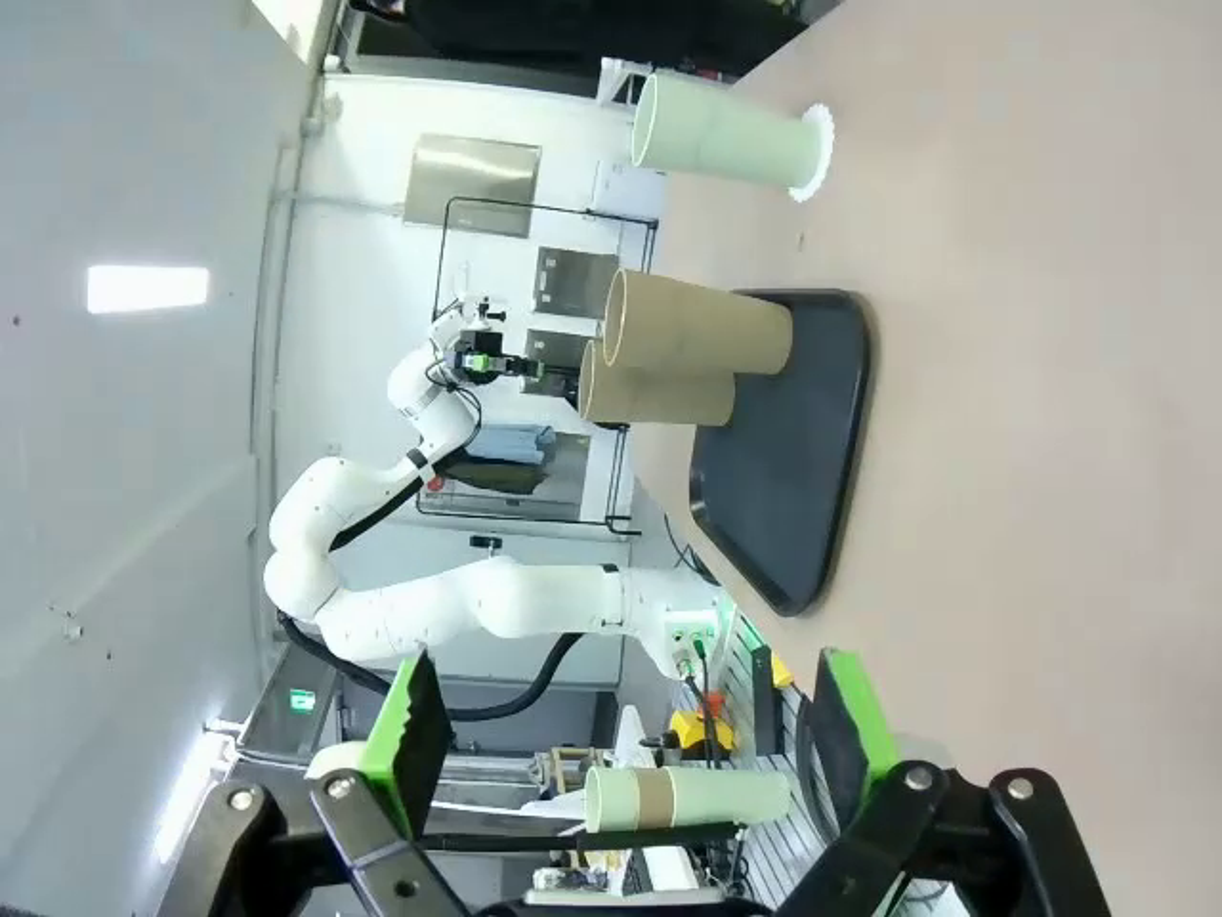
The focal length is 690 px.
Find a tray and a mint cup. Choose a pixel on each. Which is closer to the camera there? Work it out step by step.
Tray: at (783, 480), depth: about 58.9 cm
Mint cup: at (728, 132), depth: about 53.2 cm
Compare the depths: 53.2 < 58.9
Closer: mint cup
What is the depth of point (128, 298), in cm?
225.2
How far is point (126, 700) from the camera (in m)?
2.460
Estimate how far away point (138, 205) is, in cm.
216.8
